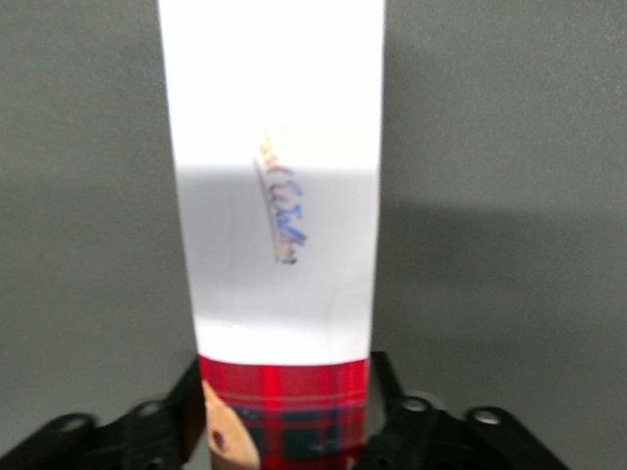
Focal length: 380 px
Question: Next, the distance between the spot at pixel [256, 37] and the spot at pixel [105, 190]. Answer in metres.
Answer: 0.111 m

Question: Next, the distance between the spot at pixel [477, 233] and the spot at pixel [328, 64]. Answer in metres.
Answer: 0.105 m

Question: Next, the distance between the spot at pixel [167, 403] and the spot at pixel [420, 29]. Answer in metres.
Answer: 0.153 m

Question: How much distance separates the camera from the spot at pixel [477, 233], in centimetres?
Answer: 15.6 cm

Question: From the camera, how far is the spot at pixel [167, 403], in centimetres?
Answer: 11.7 cm

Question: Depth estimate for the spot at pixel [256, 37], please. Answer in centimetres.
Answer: 7.8 cm

